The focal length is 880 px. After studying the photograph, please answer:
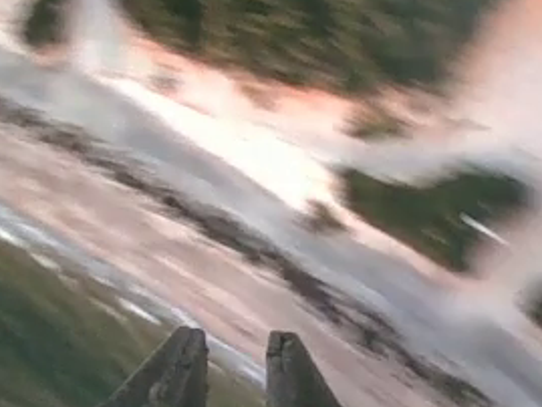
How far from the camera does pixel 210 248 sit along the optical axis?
18.2 cm

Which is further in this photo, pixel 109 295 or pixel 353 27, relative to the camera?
pixel 109 295

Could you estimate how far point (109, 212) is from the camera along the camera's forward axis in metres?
0.183

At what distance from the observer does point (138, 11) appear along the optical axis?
0.174m

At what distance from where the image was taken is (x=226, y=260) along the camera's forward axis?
18.2 cm

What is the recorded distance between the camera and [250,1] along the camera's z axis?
0.553ft

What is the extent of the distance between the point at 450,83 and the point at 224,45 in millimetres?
44

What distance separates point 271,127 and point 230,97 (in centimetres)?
1.0

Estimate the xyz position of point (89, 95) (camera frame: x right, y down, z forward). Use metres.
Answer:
(-0.037, -0.022, 0.180)

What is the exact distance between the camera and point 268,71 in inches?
6.79

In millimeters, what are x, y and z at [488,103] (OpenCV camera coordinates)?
(41, -19, 165)

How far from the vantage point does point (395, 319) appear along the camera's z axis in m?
0.182

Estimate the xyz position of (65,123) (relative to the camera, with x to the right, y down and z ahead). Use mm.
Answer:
(-43, -16, 183)

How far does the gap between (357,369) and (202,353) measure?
0.057 metres

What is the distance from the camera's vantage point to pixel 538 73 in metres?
0.161

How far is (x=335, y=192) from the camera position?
179 millimetres

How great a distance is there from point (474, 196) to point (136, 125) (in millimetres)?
70

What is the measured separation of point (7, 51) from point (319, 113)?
0.066 meters
